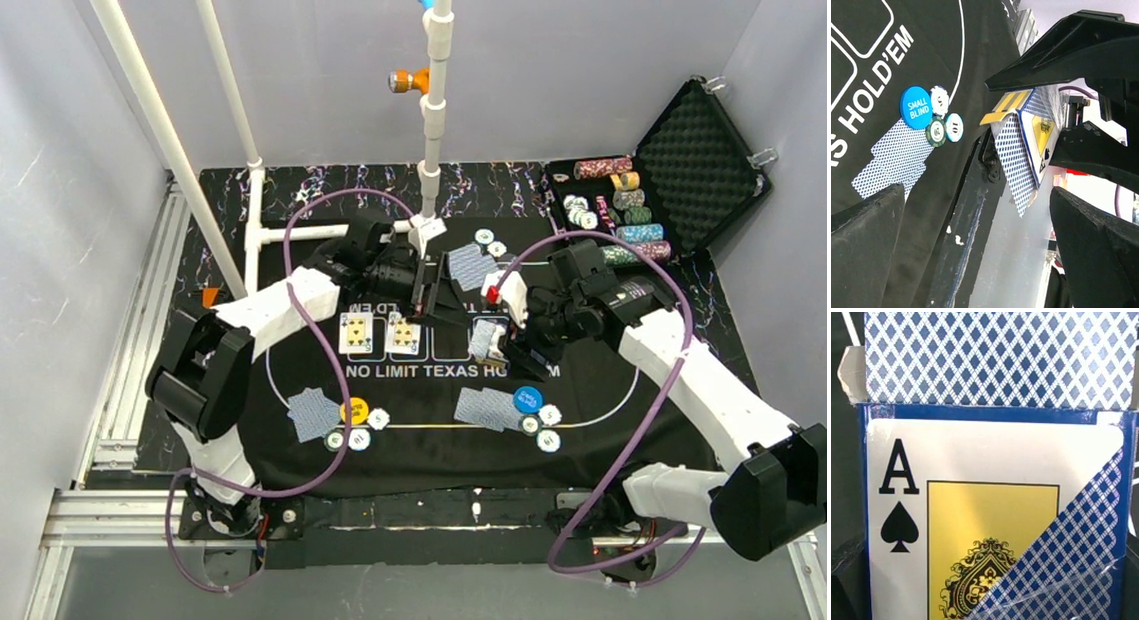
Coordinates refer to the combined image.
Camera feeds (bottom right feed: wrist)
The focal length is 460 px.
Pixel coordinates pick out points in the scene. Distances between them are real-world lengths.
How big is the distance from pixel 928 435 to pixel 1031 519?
3.1cm

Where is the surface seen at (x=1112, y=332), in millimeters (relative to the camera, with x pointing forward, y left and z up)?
(103, -29, 30)

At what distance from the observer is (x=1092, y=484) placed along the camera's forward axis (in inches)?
4.18

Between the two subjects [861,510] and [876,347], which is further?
[861,510]

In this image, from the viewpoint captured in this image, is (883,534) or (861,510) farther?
(861,510)

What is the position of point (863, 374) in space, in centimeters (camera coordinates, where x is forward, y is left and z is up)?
(10.9, 2.9, 2.1)

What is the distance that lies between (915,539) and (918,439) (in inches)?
0.95

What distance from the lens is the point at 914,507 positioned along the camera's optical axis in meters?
0.110

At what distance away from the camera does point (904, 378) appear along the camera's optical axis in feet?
0.351

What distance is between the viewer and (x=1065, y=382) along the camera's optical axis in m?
0.105

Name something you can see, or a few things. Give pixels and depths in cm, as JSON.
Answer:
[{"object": "blue card box", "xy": [997, 570], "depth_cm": 11.1}]

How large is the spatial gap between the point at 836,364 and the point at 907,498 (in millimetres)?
195

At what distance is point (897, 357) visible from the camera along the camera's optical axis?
107 mm

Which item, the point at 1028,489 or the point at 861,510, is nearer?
the point at 1028,489

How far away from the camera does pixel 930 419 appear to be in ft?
0.348

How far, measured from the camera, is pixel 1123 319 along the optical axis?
10.3cm

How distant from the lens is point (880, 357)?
0.350ft
